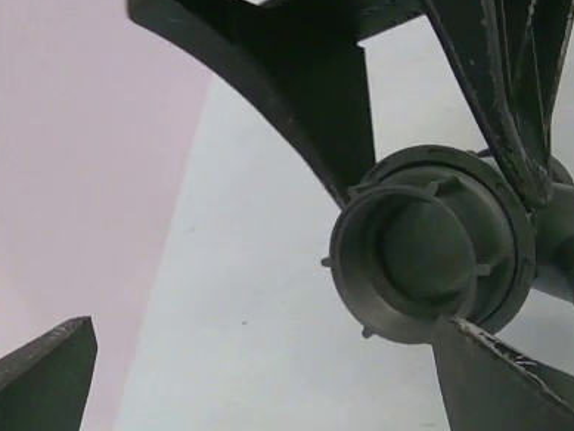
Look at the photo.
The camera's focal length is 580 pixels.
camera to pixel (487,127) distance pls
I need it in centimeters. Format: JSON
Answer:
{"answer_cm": 17.0}
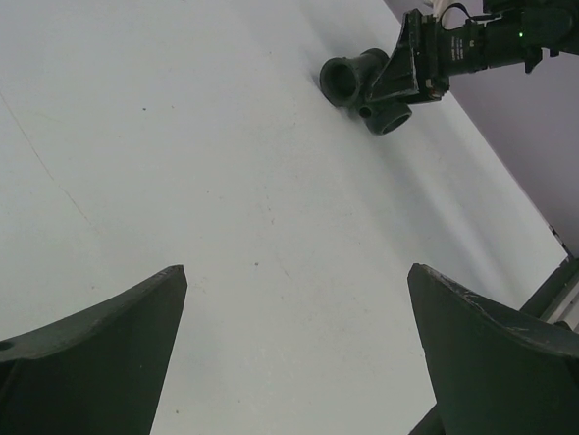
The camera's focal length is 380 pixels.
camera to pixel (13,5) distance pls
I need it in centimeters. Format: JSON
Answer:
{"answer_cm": 44.4}
